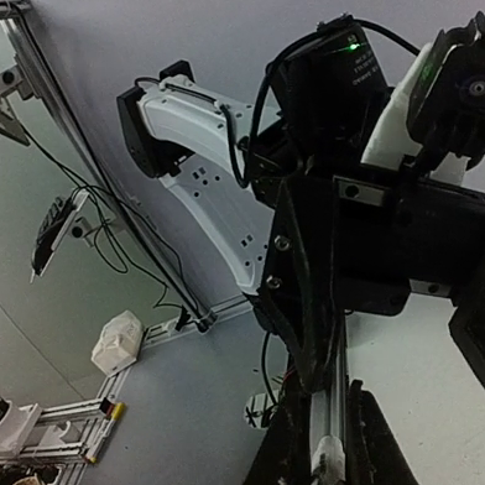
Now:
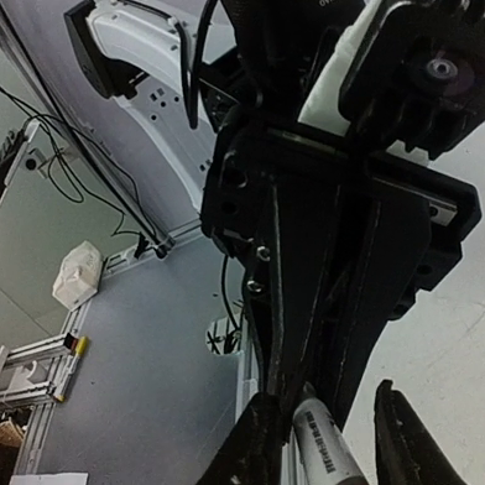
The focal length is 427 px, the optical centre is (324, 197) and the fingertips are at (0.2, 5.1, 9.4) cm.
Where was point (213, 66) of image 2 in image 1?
[258, 138]
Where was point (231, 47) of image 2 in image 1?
[273, 122]
